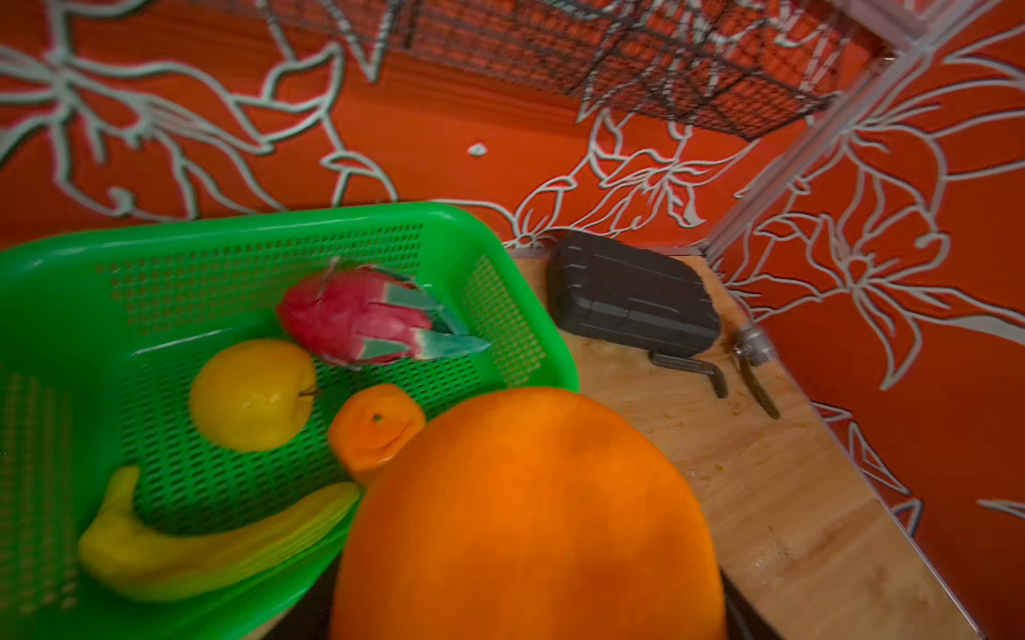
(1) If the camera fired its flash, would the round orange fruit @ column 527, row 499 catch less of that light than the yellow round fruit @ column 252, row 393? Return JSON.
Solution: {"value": "no"}
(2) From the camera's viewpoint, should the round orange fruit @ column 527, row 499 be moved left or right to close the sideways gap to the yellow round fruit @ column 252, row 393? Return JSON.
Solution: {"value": "left"}
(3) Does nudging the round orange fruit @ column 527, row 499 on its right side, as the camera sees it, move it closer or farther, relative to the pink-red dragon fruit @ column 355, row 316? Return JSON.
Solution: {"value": "closer"}
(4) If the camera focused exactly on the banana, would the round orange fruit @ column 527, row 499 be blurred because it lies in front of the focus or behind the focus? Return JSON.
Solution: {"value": "in front of the focus"}
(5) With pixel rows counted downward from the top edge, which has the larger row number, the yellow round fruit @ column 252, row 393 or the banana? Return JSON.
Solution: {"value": "the banana"}
